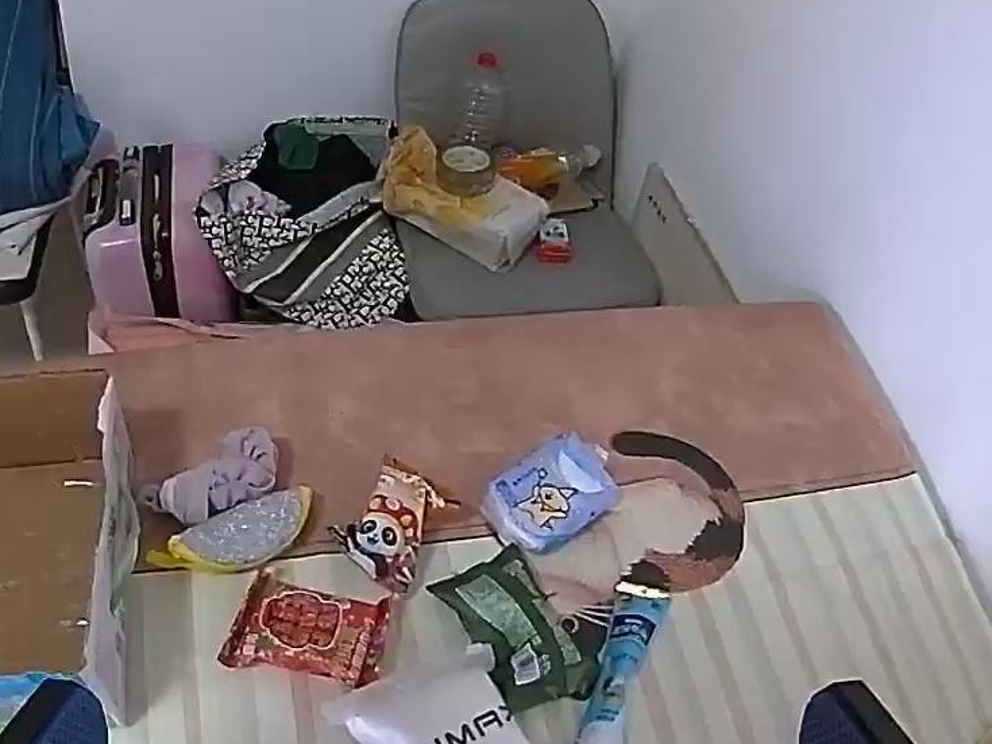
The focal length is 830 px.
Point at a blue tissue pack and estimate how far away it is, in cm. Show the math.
Location: (551, 494)
Edges: (498, 535), (606, 454)
Apparent size = sqrt((606 - 498)**2 + (535 - 454)**2) = 135 px
Actual size ~ 11.8 cm
Depth = focal length * actual size / apparent size = 830 * 11.8 / 135 = 72.5 cm
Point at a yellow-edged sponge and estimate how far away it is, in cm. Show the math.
Location: (244, 539)
Edges: (183, 566), (311, 508)
Apparent size = sqrt((311 - 183)**2 + (566 - 508)**2) = 141 px
Actual size ~ 11.2 cm
Depth = focal length * actual size / apparent size = 830 * 11.2 / 141 = 65.9 cm
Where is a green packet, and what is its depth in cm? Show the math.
Location: (514, 620)
Edges: (472, 567), (561, 698)
Apparent size = sqrt((561 - 472)**2 + (698 - 567)**2) = 158 px
Actual size ~ 12.1 cm
Depth = focal length * actual size / apparent size = 830 * 12.1 / 158 = 63.6 cm
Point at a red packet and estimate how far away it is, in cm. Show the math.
Location: (305, 627)
Edges: (237, 615), (384, 649)
Apparent size = sqrt((384 - 237)**2 + (649 - 615)**2) = 151 px
Actual size ~ 11.4 cm
Depth = focal length * actual size / apparent size = 830 * 11.4 / 151 = 62.7 cm
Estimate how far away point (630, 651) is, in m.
0.614
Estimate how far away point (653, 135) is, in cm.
134.4
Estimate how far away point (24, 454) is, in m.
0.661
